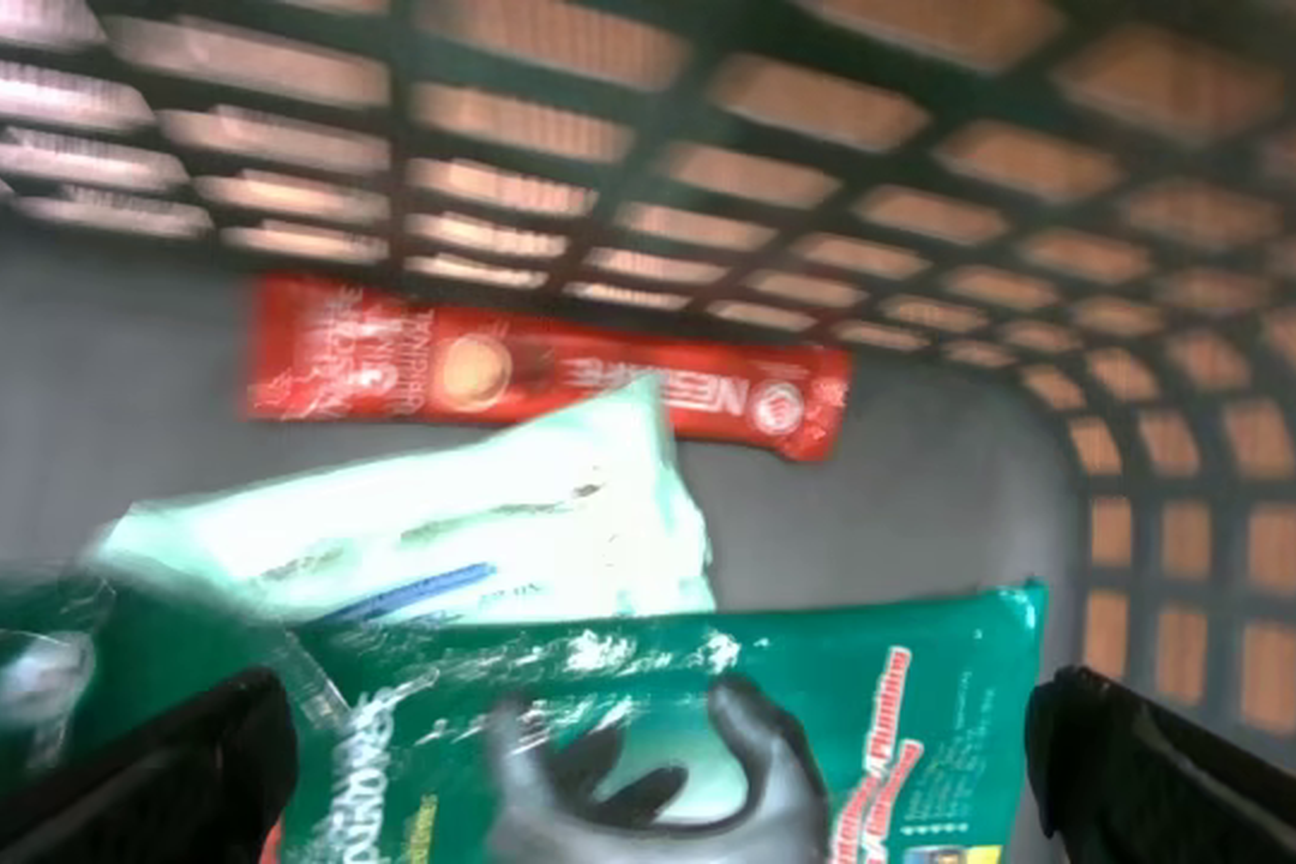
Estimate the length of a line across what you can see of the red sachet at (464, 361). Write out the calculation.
Real size ≈ 15.3 cm
Opposite edges: (254, 345), (845, 391)
Apparent size = √((845 − 254)² + (391 − 345)²) = 593 px
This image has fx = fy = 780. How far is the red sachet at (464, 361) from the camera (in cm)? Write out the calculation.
Distance from the camera = focal length × real size / apparent size = 780 × 15.3 / 593 = 20.1 cm
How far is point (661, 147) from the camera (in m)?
0.116
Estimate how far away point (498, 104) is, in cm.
10.8
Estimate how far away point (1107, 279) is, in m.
0.154
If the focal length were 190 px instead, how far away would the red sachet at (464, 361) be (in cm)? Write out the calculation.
Distance from the camera = focal length × real size / apparent size = 190 × 15.3 / 593 = 4.9 cm
